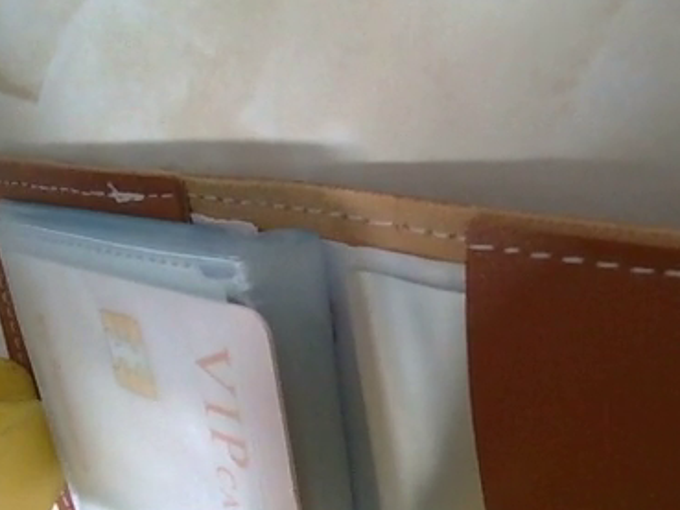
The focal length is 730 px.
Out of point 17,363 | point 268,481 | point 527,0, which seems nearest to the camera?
point 527,0

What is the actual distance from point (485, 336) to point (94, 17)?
6.9cm

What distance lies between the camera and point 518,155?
71mm

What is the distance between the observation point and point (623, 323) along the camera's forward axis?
6.3 centimetres

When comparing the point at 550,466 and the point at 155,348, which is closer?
the point at 550,466

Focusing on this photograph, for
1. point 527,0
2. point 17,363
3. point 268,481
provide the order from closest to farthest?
point 527,0, point 268,481, point 17,363

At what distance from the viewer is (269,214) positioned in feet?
0.299

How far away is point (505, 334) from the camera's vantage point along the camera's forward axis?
0.071 m

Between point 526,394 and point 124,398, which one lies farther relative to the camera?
point 124,398

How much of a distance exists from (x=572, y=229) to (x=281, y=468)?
0.045 metres

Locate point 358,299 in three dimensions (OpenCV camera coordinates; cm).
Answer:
(0.2, 0.5, 8.6)

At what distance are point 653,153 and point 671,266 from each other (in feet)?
0.035

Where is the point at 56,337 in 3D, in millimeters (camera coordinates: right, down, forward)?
(-42, 13, 114)

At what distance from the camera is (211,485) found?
0.097 m

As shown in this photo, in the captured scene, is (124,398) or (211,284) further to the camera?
(124,398)

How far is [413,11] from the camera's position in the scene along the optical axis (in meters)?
0.073

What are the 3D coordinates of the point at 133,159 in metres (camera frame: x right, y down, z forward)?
(-0.029, -0.013, 0.108)

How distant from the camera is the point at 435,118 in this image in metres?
0.075

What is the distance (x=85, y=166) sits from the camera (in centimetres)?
11.5

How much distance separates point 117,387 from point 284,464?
0.032 meters

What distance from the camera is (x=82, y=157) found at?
11.6 centimetres

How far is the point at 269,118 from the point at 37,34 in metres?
0.045
